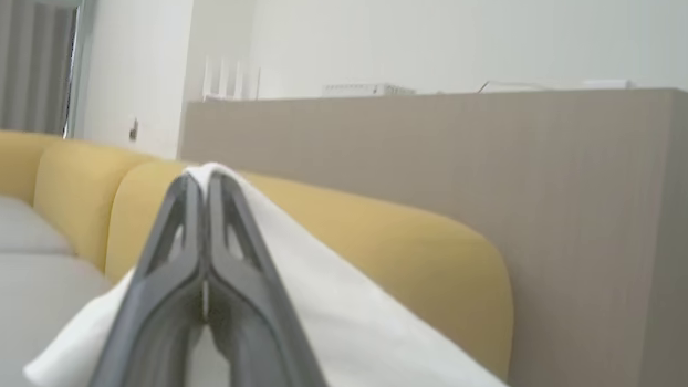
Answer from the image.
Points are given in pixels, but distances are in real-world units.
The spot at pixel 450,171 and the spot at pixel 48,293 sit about 88.8 centimetres from each other.
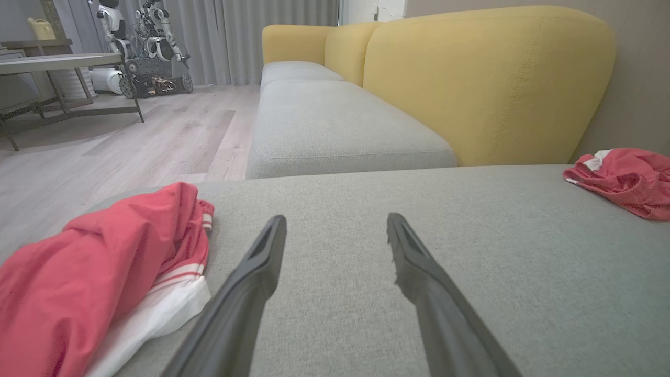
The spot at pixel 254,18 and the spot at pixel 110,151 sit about 254.9 centimetres from each other.
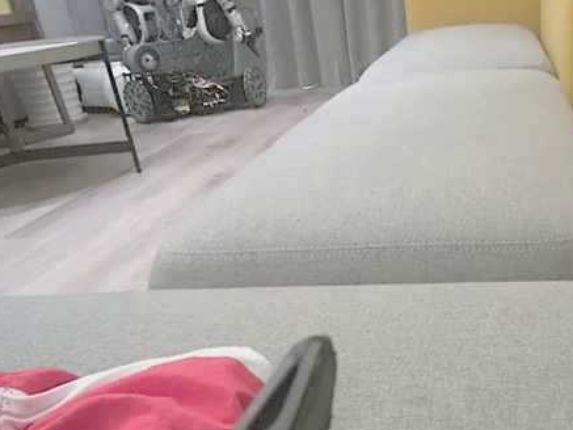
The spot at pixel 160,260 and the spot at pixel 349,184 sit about 23.8 centimetres from each other.
